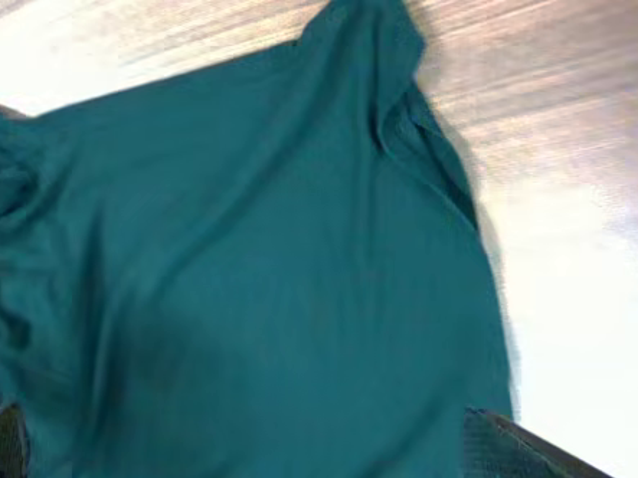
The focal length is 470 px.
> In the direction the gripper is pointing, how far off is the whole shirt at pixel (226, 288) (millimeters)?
Looks like 284 mm.
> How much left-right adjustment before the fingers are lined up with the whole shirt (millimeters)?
24 mm left or so.
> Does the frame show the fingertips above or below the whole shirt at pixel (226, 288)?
In the frame, the fingertips are below the whole shirt at pixel (226, 288).
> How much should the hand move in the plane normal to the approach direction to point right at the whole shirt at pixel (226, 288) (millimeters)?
It's 24 mm left and 121 mm down in the gripper's frame.
